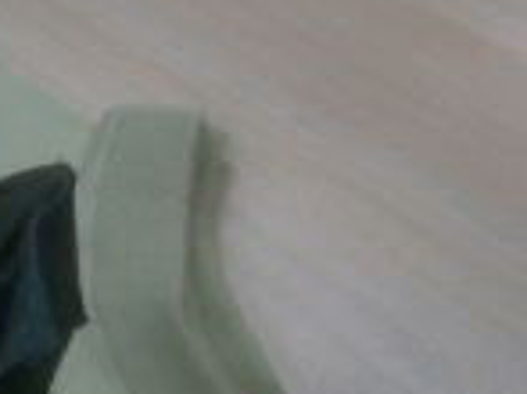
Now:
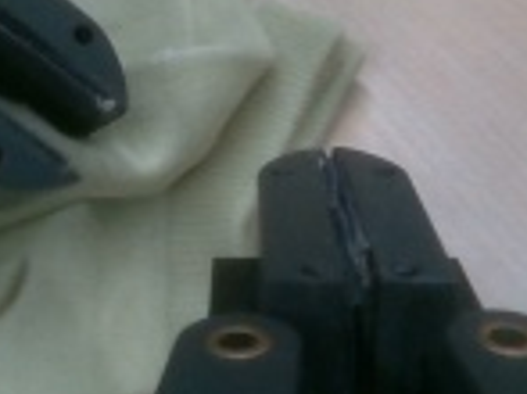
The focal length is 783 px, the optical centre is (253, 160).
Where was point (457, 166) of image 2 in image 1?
out of view
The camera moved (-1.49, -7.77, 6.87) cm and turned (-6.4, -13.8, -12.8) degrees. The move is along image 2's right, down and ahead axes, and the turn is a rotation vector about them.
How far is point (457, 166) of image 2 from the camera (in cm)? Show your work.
Match in image 1: out of view, so can't triangulate
Depth by eye ≈ 14.6 cm
